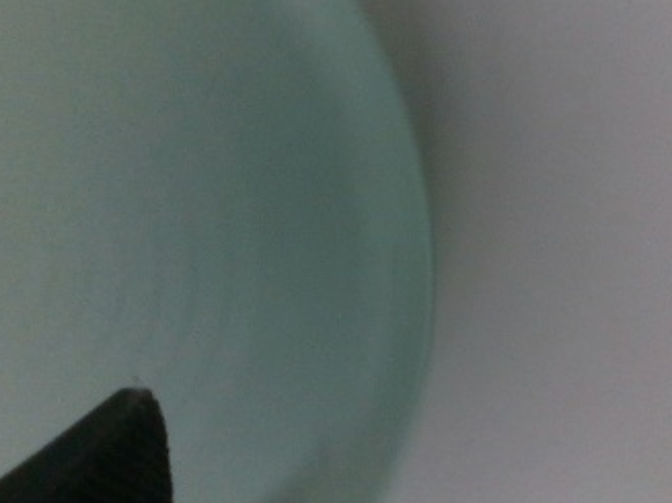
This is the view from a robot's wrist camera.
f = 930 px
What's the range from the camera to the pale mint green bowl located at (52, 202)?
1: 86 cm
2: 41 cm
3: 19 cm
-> 3
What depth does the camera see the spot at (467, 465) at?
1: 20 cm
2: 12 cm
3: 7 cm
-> 1
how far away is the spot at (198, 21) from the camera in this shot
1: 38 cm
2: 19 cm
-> 2
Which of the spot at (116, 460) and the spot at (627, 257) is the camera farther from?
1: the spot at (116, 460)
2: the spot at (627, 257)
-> 2
